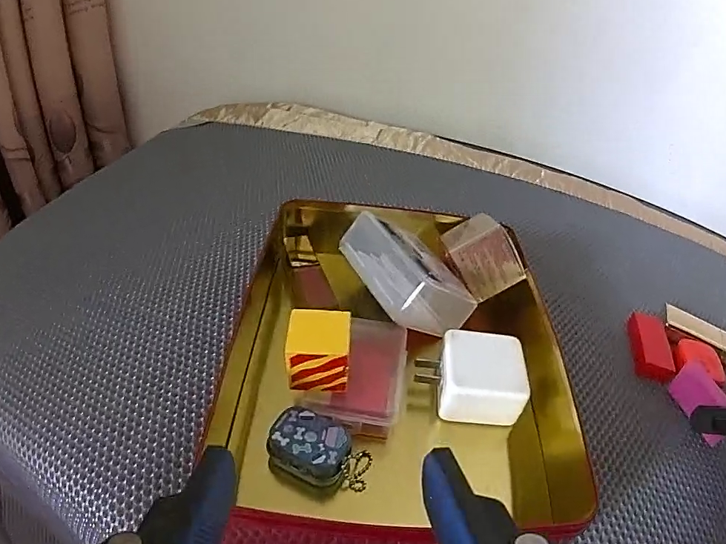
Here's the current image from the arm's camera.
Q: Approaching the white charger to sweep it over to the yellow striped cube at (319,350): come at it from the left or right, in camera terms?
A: Right
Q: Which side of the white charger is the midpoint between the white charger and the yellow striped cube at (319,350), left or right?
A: Left
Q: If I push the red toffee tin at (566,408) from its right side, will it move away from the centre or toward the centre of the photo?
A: Toward the centre
